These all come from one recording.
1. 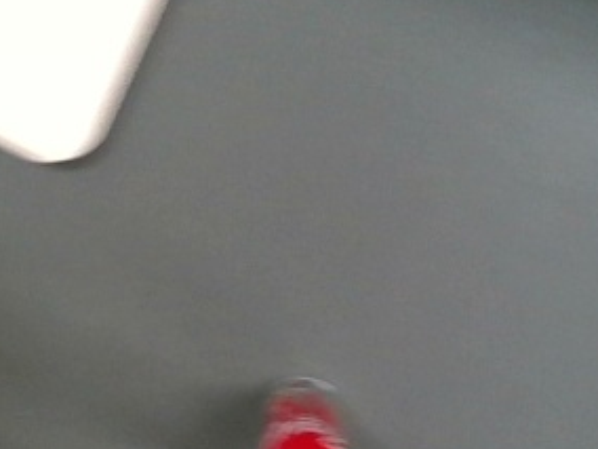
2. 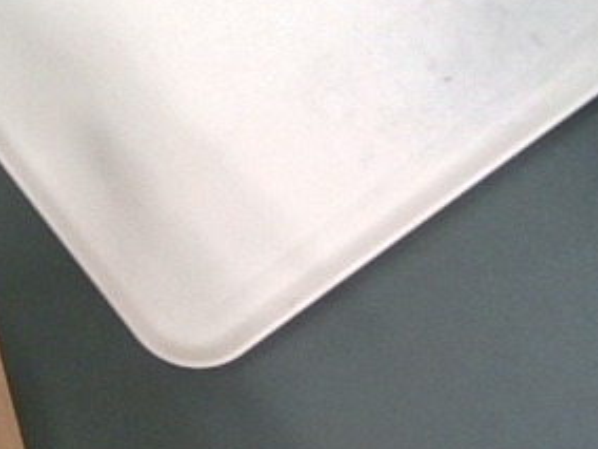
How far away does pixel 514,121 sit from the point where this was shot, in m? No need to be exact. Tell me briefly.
From the lens, pixel 514,121 is about 0.36 m away.
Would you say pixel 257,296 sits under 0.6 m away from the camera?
Yes
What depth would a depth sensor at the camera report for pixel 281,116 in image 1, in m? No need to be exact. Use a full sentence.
The estimated depth of pixel 281,116 in image 1 from the camera is 0.56 m.
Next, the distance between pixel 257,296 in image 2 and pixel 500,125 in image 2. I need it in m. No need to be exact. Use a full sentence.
The segment joining pixel 257,296 in image 2 and pixel 500,125 in image 2 has a length of 0.13 m.
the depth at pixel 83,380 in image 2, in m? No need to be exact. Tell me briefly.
The camera depth at pixel 83,380 in image 2 is 0.38 m.
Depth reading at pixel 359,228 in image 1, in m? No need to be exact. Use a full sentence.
Relative to the camera, pixel 359,228 in image 1 sits at a depth of 0.57 m.
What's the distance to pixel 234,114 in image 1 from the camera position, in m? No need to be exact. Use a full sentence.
Relative to the camera, pixel 234,114 in image 1 sits at a depth of 0.56 m.
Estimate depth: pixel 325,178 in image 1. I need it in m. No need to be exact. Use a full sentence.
Relative to the camera, pixel 325,178 in image 1 sits at a depth of 0.56 m.
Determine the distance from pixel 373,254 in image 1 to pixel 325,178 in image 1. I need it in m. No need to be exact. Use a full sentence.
The distance of pixel 373,254 in image 1 from pixel 325,178 in image 1 is about 0.06 m.
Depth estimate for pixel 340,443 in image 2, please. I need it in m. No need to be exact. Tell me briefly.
Pixel 340,443 in image 2 sits 0.38 m from the camera.
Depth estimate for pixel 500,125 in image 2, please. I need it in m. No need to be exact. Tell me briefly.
The camera depth at pixel 500,125 in image 2 is 0.36 m.
